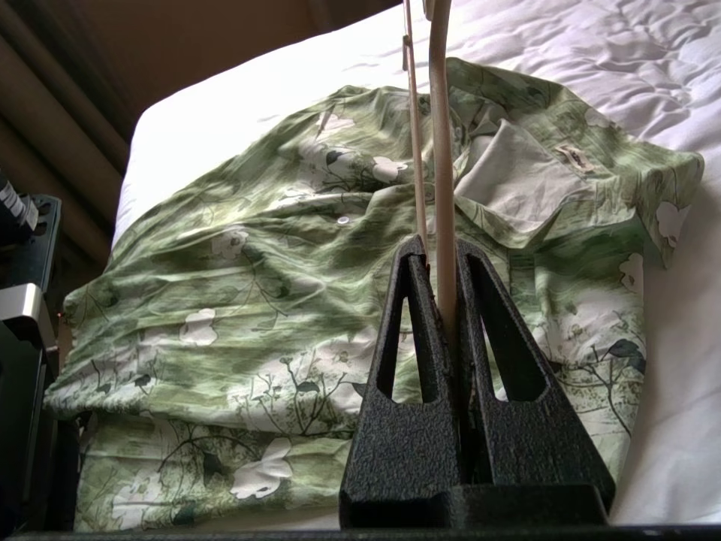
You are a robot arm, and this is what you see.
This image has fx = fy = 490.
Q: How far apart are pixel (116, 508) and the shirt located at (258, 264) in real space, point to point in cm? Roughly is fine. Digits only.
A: 22
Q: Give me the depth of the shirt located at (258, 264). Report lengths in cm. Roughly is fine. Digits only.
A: 47
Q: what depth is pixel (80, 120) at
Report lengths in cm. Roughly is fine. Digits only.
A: 143
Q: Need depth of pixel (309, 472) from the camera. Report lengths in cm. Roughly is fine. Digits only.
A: 33
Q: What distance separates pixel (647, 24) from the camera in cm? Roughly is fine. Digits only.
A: 58
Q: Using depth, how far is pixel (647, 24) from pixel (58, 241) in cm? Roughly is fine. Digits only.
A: 82
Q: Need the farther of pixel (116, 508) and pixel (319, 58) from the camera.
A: pixel (319, 58)
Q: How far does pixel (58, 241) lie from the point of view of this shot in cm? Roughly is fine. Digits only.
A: 69
